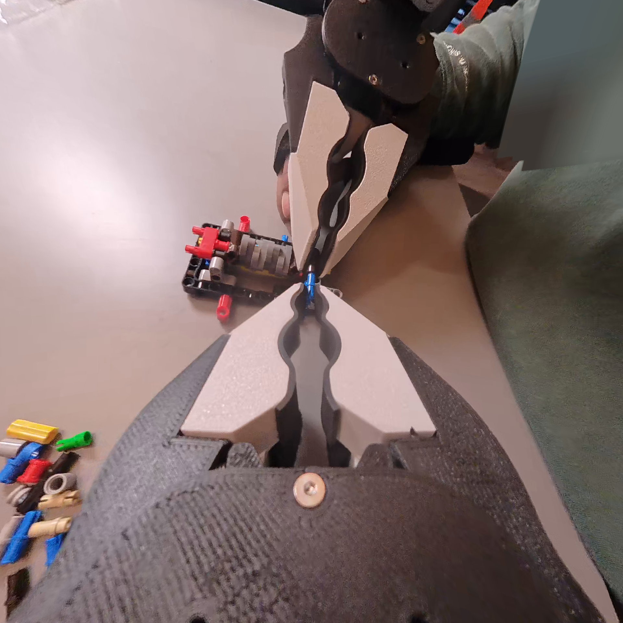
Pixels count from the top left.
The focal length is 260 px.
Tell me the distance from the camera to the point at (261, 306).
About 18.1 cm
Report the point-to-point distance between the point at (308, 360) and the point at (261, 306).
About 4.9 cm
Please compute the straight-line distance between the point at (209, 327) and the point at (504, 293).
About 22.8 cm
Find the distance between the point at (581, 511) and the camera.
About 15.6 cm
